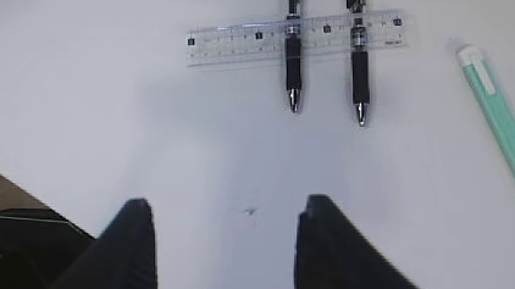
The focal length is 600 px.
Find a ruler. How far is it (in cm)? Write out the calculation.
Pixel: (233, 44)
Edges: (187, 49), (405, 27)
Size in pixels = sqrt((405 - 187)^2 + (49 - 27)^2) = 219 px
Real size: about 16.2 cm
Distance from the camera = focal length * real size / size in pixels = 600 * 16.2 / 219 = 44.4 cm
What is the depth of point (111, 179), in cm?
43.1
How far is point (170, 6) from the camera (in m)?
0.464
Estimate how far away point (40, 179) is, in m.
0.436
